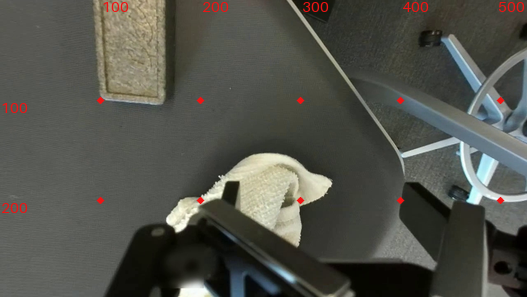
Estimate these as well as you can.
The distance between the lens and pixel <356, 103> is 29 cm.
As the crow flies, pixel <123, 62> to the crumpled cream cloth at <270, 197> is 16 cm.
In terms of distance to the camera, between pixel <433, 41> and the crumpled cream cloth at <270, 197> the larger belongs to pixel <433, 41>.
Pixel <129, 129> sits 27 cm from the camera.
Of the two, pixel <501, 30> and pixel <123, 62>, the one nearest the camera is pixel <123, 62>.
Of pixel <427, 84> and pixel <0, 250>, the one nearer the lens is pixel <0, 250>.
